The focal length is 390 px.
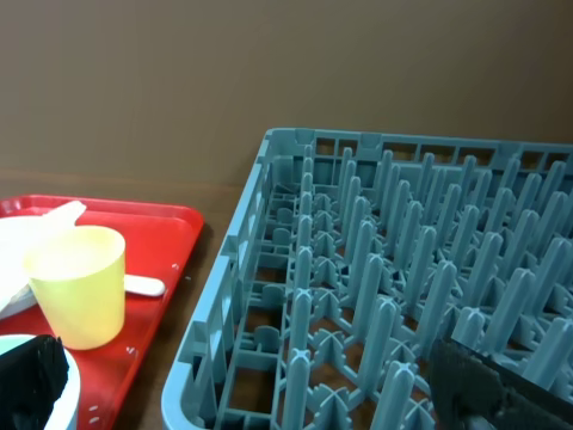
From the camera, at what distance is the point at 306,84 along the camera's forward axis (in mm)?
556

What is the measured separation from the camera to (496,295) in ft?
1.233

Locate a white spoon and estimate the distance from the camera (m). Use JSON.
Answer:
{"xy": [143, 284], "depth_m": 0.367}

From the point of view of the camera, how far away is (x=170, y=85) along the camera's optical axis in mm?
561

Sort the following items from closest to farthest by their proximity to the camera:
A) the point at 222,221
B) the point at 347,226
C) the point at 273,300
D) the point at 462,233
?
the point at 273,300
the point at 462,233
the point at 347,226
the point at 222,221

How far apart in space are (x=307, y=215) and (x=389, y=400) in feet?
0.731

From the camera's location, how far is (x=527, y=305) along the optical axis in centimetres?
36.3

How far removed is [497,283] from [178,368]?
1.034 feet

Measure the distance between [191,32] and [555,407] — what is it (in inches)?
22.40

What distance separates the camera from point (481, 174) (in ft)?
1.816

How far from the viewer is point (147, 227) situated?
487 millimetres

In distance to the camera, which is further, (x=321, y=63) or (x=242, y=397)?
(x=321, y=63)

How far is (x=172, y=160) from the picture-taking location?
2.017 feet

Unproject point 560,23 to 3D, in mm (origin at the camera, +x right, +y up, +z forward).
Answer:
(335, 236, 513)

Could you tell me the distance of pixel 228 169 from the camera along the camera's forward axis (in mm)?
618

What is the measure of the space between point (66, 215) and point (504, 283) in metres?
0.466

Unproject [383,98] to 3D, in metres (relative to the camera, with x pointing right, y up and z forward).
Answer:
(0.135, 0.164, 0.562)

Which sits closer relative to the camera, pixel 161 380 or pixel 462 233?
pixel 161 380
